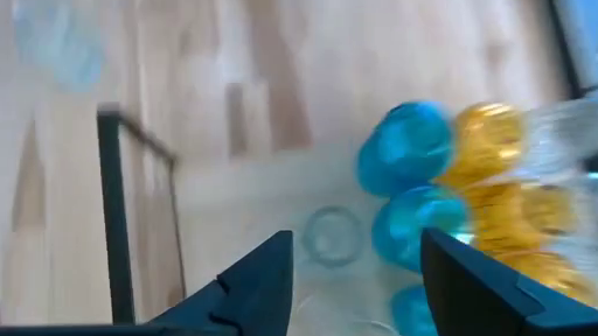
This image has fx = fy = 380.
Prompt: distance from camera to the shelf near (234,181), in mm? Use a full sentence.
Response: The distance between the lens and the shelf near (234,181) is 355 mm.

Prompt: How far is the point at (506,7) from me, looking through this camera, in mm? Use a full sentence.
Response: In camera coordinates, the point at (506,7) has a depth of 472 mm.

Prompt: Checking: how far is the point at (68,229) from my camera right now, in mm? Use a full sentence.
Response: The range from the camera to the point at (68,229) is 379 mm.

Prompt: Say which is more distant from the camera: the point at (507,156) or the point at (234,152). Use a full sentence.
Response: Checking the point at (507,156) against the point at (234,152), the farther from the camera turns out to be the point at (234,152).

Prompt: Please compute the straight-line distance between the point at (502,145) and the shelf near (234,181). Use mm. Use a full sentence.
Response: From the point at (502,145) to the shelf near (234,181) it is 229 mm.

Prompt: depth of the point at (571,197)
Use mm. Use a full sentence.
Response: Seen from the camera, the point at (571,197) lies at a depth of 254 mm.

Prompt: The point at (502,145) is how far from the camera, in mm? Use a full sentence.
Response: The image puts the point at (502,145) at a depth of 278 mm.

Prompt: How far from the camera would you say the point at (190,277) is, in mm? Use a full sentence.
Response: The distance from the camera to the point at (190,277) is 333 mm.

